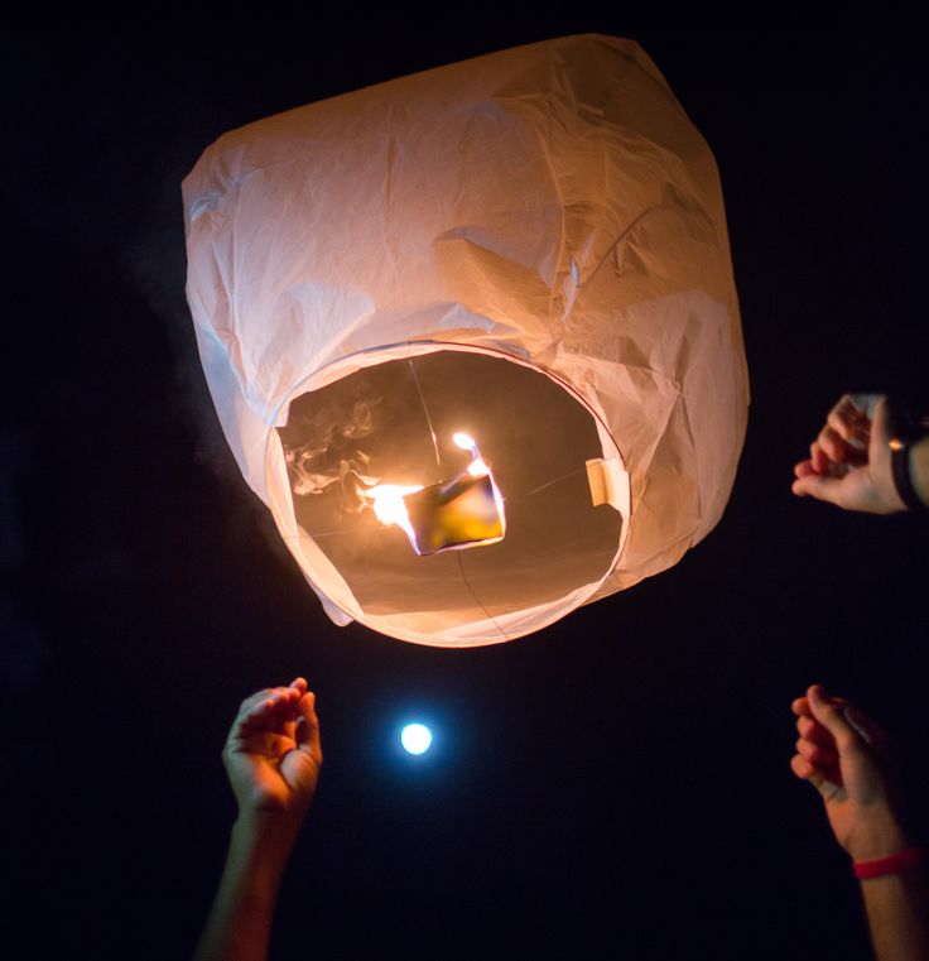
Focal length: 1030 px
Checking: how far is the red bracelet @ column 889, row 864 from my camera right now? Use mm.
1036
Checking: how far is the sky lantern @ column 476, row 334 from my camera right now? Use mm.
928
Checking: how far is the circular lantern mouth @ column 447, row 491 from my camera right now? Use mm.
990
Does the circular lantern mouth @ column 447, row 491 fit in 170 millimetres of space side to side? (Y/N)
N
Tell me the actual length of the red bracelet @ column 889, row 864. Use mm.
69
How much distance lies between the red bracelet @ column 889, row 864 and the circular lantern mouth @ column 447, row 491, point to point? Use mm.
583
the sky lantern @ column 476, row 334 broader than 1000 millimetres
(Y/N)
N
